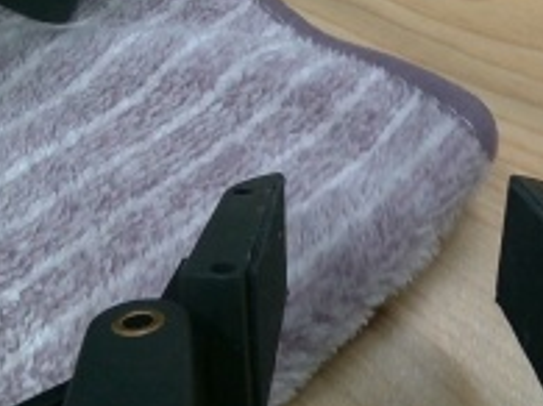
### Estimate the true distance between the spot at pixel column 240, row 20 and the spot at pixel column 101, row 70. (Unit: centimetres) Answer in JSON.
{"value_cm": 4.0}

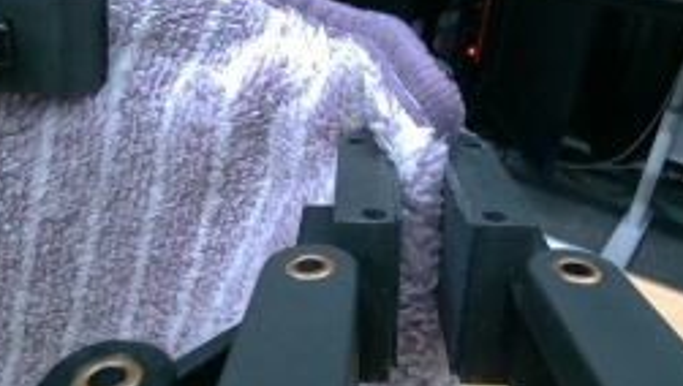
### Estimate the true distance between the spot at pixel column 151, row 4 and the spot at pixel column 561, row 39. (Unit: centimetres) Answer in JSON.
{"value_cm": 159.5}

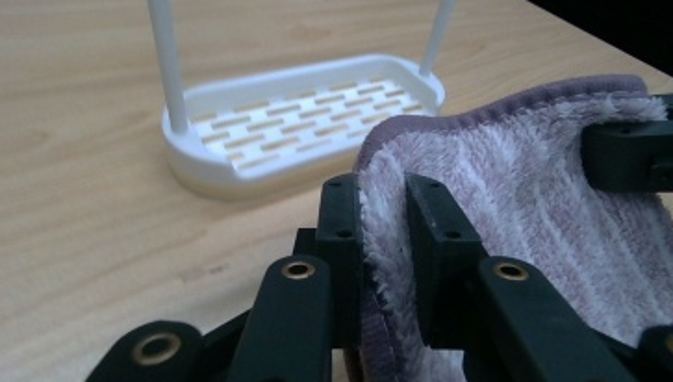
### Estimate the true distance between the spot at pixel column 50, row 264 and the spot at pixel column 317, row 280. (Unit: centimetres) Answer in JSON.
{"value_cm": 14.7}

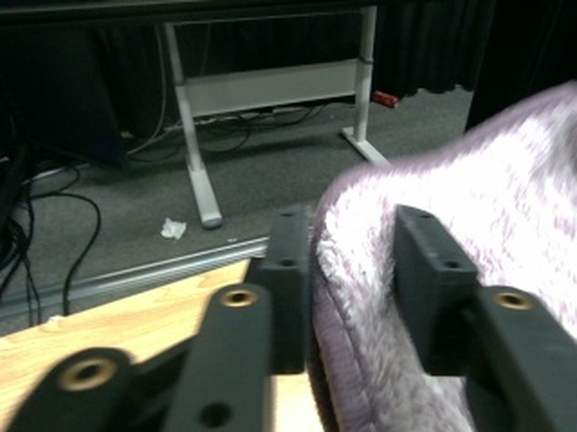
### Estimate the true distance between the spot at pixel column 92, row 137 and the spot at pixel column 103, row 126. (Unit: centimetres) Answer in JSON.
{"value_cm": 10.2}

